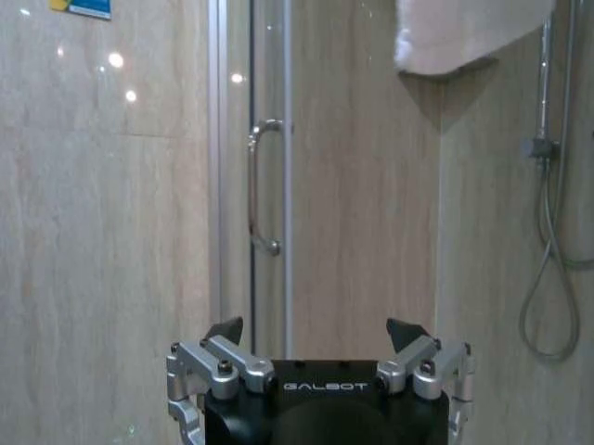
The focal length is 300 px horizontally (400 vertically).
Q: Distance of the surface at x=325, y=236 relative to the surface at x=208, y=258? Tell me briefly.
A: Around 14.5 in.
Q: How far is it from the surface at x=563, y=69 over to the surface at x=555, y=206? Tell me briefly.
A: approx 10.2 in
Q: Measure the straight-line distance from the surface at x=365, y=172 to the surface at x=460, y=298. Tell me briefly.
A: Roughly 18.6 in in a straight line.
